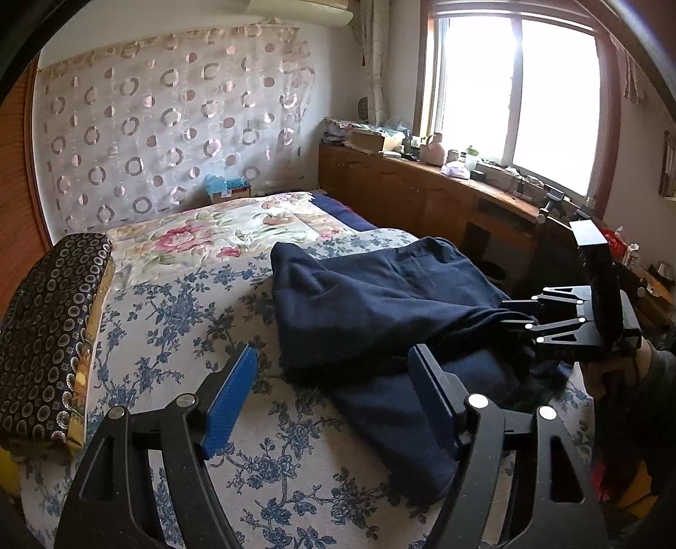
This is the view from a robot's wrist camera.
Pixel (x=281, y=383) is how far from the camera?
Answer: It's roughly 216 millimetres from the lens.
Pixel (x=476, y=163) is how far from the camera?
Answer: It's roughly 1365 millimetres from the lens.
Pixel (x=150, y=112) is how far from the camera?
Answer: It's roughly 1174 millimetres from the lens.
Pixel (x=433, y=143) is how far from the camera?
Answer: It's roughly 1464 millimetres from the lens.
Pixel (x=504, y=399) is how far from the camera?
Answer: It's roughly 177 millimetres from the lens.
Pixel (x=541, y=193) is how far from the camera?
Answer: It's roughly 1054 millimetres from the lens.
